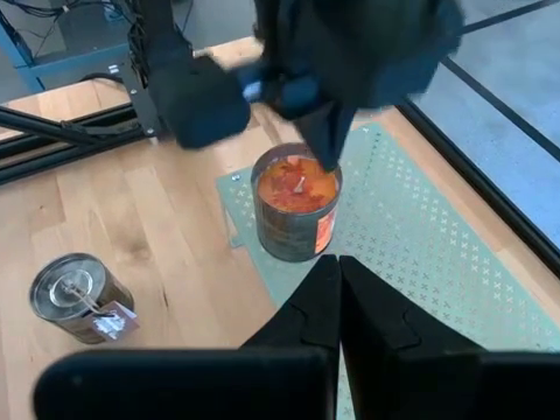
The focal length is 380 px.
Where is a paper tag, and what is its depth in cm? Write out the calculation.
Pixel: (113, 326)
Edge pixels: (96, 332), (130, 310)
Apparent span = √((130 - 96)² + (332 - 310)²) = 40 px
Actual span ≈ 4.1 cm
Depth = focal length · actual span / apparent span = 380 · 4.1 / 40 = 38.9 cm
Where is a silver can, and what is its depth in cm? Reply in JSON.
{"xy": [77, 272], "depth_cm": 40.1}
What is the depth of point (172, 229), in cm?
53.6
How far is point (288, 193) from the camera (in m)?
0.322
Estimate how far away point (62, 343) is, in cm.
44.5
